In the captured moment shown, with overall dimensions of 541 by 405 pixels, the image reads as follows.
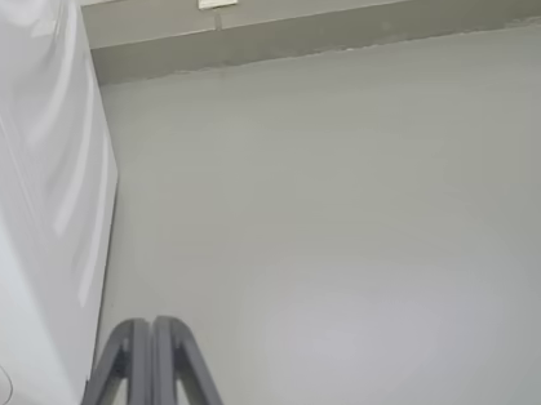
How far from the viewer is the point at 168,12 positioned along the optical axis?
1.40 meters

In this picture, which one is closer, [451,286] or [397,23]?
[451,286]

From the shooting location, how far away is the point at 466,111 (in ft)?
3.65

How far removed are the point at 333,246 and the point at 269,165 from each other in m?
0.22

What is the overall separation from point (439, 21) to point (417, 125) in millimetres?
337

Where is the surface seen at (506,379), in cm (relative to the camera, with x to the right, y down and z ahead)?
(22.7, 17.6, 66.1)

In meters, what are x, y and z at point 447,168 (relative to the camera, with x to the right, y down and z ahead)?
(0.242, -0.044, 0.983)

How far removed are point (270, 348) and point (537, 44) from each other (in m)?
0.87

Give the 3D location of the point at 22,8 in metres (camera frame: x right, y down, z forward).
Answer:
(-0.226, -0.180, 0.571)

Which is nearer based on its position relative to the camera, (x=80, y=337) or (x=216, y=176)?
(x=80, y=337)

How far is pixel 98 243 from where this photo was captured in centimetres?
77.4

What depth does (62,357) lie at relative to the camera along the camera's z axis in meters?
0.56

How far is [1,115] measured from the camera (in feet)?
1.55

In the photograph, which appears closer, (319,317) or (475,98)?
(319,317)

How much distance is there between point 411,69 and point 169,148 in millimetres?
473

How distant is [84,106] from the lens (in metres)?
0.79

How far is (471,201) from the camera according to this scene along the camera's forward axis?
35.87 inches

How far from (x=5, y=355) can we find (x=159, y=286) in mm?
278

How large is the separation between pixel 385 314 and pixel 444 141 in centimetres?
38.8

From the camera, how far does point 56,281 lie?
0.56 m

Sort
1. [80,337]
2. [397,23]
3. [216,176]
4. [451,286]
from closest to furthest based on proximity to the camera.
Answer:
[80,337] → [451,286] → [216,176] → [397,23]

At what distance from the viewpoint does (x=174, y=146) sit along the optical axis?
1.09 metres

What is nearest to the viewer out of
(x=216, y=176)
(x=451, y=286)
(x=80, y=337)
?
(x=80, y=337)
